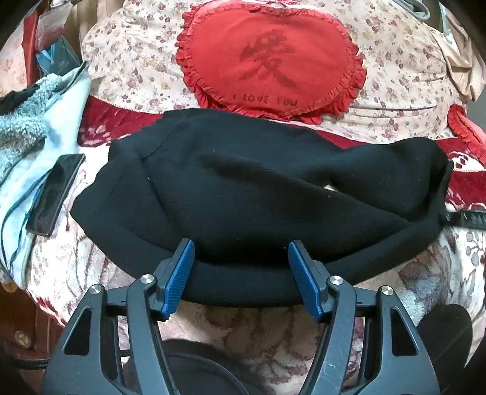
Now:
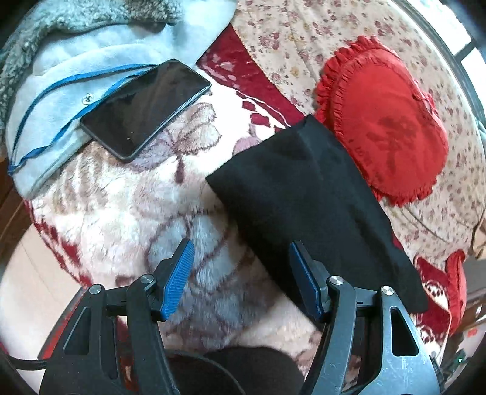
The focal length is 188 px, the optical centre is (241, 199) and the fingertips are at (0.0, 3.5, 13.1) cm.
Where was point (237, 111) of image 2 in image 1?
[103, 158]
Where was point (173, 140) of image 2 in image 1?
[66, 208]
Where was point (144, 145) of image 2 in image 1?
[55, 220]
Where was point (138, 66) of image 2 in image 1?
[41, 177]
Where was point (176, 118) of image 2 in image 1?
[67, 193]
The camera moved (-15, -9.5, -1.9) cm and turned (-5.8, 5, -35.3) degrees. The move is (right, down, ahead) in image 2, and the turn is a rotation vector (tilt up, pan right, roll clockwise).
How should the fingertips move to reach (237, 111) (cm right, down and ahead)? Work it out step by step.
Same point in image 1: (103, 158)
Lens distortion: too large to triangulate
Depth by eye ≈ 22.4 cm
Right of the camera ≈ -0.5 cm
Down from the camera ≈ -11.3 cm
From the fingertips = (right, down, depth) − fingertips = (-0.5, -11.3, 22.4) − (0.0, 3.5, 13.1) = (-0.5, -14.8, 9.3) cm
Would closing now pinch that exact spot? no
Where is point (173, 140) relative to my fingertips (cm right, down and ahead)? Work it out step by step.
Same point in image 1: (66, 208)
Lens distortion: too large to triangulate
Depth by eye ≈ 16.7 cm
Right of the camera ≈ -6.6 cm
Down from the camera ≈ -5.6 cm
From the fingertips = (right, down, depth) − fingertips = (-6.6, -5.6, 16.7) − (0.0, 3.5, 13.1) = (-6.6, -9.1, 3.6) cm
Would closing now pinch that exact spot? no
